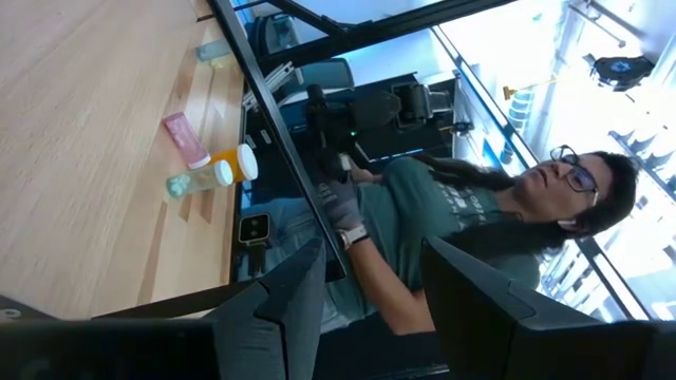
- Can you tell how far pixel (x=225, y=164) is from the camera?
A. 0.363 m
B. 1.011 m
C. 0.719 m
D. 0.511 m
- A
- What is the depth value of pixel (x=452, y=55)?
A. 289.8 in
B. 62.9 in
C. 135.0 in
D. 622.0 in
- C
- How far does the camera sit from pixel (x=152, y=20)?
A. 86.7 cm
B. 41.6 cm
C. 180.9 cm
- B
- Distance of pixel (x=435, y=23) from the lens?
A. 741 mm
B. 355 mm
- A
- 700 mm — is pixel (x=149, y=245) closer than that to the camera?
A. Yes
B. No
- A
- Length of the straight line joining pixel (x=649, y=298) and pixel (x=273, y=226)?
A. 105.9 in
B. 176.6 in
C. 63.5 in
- A
